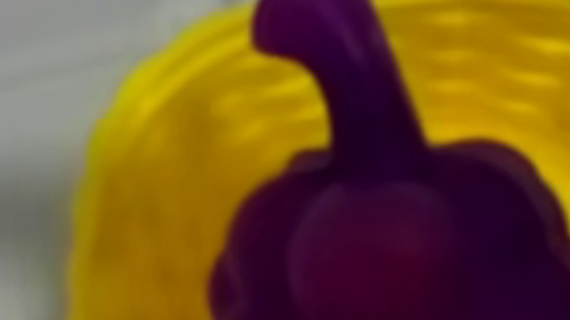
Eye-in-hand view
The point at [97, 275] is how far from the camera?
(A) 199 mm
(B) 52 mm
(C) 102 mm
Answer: (A) 199 mm
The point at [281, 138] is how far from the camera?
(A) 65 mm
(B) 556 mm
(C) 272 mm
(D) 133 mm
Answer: (C) 272 mm
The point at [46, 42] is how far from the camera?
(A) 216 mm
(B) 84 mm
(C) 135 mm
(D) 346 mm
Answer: (D) 346 mm
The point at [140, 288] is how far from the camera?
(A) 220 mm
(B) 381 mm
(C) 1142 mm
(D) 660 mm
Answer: (A) 220 mm
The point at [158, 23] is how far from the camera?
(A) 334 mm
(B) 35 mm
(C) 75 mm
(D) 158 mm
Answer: (A) 334 mm
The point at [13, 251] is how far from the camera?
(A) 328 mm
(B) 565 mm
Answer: (A) 328 mm
